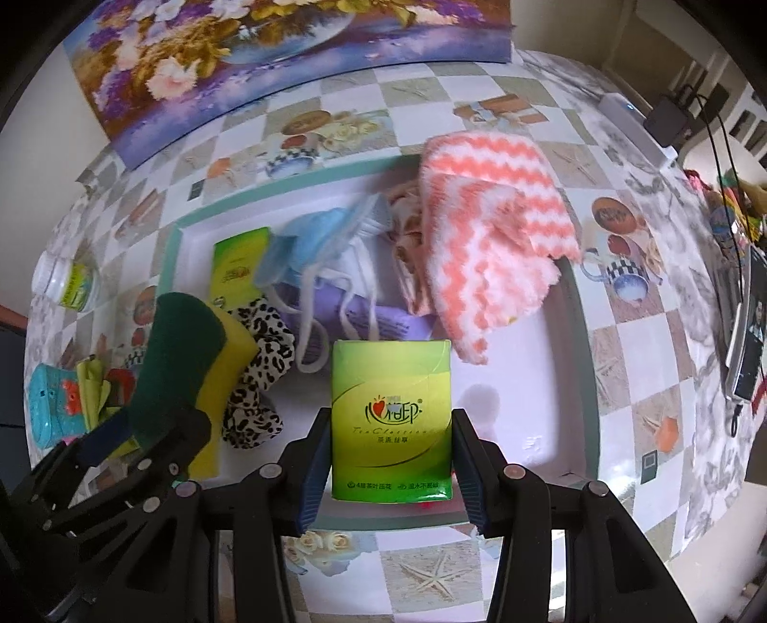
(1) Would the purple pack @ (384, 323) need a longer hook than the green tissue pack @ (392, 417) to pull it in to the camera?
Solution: yes
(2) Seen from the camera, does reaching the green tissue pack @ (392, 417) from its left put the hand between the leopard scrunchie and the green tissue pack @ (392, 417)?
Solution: yes
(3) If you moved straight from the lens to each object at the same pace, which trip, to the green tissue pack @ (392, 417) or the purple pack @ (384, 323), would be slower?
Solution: the purple pack
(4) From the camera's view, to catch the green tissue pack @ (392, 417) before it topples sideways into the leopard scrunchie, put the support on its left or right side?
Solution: left
